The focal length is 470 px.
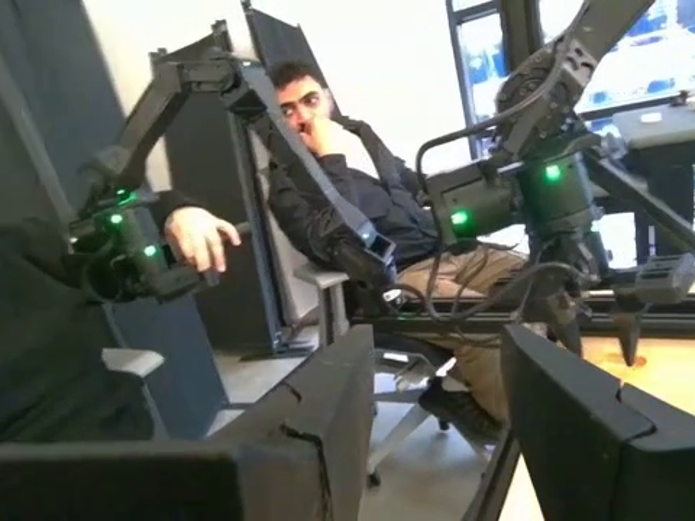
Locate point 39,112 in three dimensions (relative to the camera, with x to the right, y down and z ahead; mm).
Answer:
(-794, -387, 1304)

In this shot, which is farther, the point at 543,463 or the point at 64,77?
the point at 64,77

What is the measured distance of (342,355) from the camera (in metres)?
0.086

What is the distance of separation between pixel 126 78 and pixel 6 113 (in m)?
1.000

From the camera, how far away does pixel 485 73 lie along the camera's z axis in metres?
2.921

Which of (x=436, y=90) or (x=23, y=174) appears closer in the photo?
(x=23, y=174)

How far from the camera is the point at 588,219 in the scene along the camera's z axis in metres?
0.378

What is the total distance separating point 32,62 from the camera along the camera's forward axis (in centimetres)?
131.1

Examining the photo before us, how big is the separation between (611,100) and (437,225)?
3.242m

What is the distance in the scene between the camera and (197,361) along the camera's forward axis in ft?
6.416

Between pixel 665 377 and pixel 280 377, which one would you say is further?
pixel 280 377

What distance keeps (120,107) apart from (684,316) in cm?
168.2

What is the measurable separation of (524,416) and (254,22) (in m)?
2.100

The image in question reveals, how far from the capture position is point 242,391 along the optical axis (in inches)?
87.13

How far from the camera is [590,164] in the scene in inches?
17.60

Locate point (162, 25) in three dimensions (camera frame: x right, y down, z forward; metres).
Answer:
(-0.791, -1.020, 2.110)

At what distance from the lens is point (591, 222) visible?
1.252 feet
